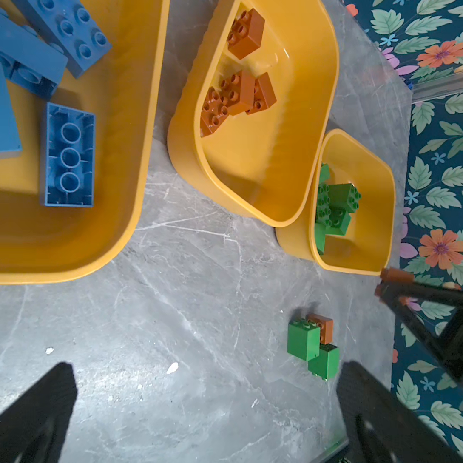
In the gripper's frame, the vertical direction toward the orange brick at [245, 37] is up.
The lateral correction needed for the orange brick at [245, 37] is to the right.
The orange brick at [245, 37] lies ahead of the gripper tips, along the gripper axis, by 27.9 cm.
